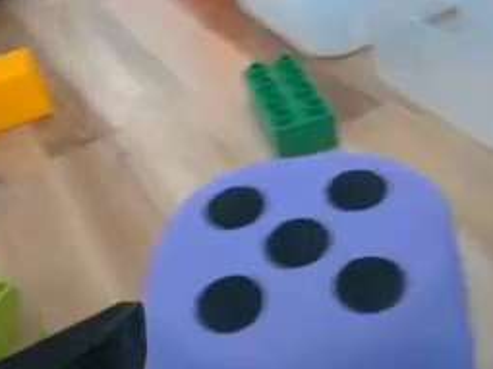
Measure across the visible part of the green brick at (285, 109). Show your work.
Real size ≈ 3.3 cm
Endpoints: (258, 123), (319, 93)
Apparent size = √((319 - 258)² + (123 - 93)²) = 68 px
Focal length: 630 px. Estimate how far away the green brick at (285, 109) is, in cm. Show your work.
Depth = focal length × real size / apparent size = 630 × 3.3 / 68 = 30.6 cm
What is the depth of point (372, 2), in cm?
31.6
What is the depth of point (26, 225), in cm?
30.4
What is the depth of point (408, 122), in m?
0.319
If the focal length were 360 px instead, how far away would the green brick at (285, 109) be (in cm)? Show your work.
Depth = focal length × real size / apparent size = 360 × 3.3 / 68 = 17.5 cm
